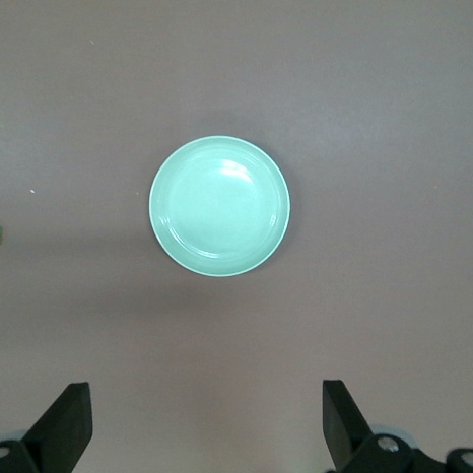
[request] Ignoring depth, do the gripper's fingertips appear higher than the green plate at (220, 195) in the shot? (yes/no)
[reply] No.
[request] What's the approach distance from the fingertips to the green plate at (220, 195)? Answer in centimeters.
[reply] 42.0 centimeters from the fingertips.
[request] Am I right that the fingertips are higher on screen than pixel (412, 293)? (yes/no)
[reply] No.
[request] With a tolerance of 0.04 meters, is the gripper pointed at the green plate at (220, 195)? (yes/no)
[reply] No.
